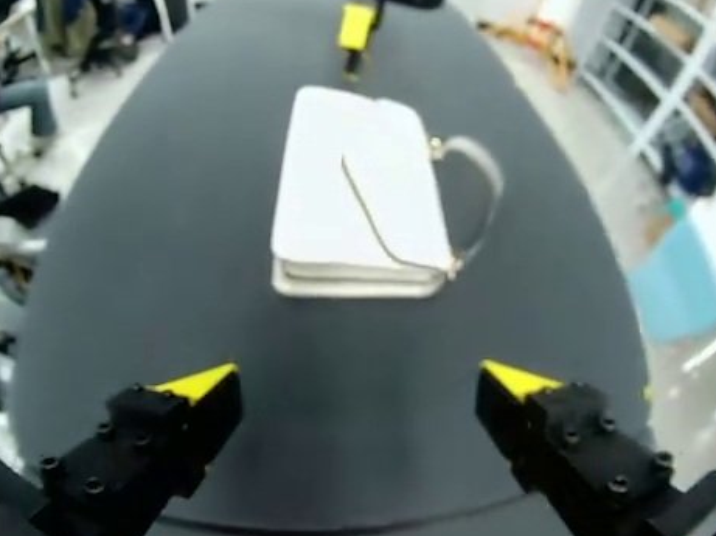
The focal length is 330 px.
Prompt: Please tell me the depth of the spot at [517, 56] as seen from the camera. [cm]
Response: 239.1 cm

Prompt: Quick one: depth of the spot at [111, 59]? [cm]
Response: 152.2 cm

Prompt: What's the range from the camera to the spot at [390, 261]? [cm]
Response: 23.0 cm

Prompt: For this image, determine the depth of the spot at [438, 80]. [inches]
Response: 18.3 in

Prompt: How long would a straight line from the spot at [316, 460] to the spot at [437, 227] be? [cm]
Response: 20.0 cm

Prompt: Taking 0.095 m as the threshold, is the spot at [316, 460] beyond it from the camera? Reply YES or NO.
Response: YES

